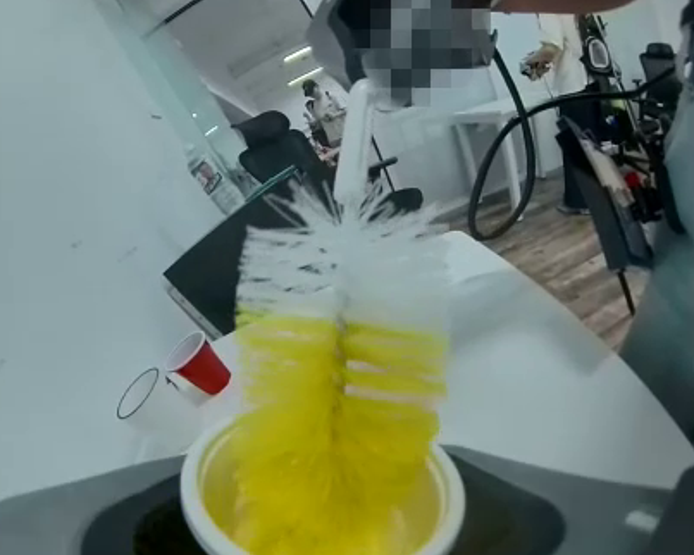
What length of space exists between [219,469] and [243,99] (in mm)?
2483

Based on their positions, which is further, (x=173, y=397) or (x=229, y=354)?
(x=229, y=354)

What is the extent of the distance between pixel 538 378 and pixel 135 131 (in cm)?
117.6

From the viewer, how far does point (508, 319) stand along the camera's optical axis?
0.242m

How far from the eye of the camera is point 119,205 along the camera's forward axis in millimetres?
514

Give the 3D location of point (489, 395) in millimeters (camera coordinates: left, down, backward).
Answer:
(-121, 94, -186)

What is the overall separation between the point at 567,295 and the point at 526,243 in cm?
59.2

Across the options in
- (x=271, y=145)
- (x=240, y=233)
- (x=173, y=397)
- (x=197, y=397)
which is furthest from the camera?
(x=271, y=145)

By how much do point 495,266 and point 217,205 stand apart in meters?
0.610

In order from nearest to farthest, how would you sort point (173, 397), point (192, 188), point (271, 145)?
point (173, 397) < point (192, 188) < point (271, 145)

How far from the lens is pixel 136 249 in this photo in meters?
0.519

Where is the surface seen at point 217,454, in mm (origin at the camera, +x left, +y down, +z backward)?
(40, 53, -63)

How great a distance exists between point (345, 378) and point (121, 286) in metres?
0.589

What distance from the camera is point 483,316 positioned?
0.261 metres

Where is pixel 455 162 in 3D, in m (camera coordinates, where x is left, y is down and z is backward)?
(-0.960, -1.045, -2.215)

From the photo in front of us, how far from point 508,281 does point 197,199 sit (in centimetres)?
108.4

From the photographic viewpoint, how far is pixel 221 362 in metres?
0.336

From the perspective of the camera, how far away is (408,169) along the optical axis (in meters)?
2.150

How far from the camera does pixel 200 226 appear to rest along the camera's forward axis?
0.882m

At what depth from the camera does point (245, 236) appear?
53.7 centimetres

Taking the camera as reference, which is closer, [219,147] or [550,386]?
[550,386]

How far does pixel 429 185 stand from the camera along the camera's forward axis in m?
2.250

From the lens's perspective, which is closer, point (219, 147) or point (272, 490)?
point (272, 490)
